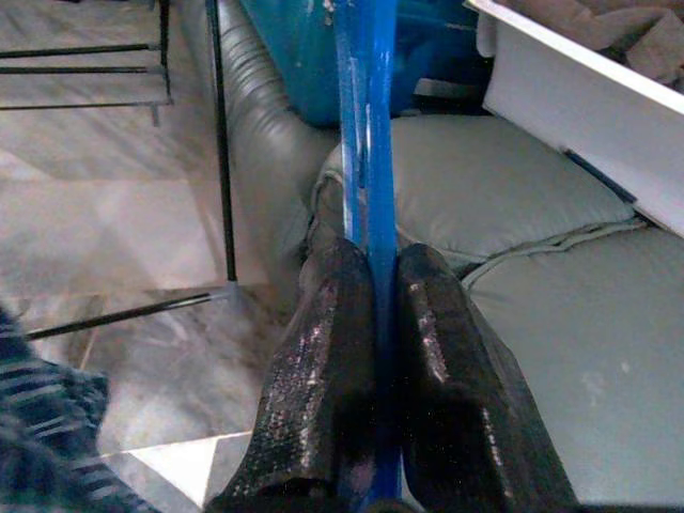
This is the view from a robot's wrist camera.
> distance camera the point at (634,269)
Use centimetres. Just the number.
37.3
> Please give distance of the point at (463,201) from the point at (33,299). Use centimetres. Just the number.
84.6
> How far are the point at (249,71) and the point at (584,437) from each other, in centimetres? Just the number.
64.5
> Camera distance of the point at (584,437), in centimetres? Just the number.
28.2
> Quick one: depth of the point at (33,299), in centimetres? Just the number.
82.5
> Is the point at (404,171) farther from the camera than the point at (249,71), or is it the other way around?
point at (249,71)
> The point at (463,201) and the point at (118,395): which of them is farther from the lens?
point at (118,395)
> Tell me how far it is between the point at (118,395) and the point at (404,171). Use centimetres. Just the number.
66.7
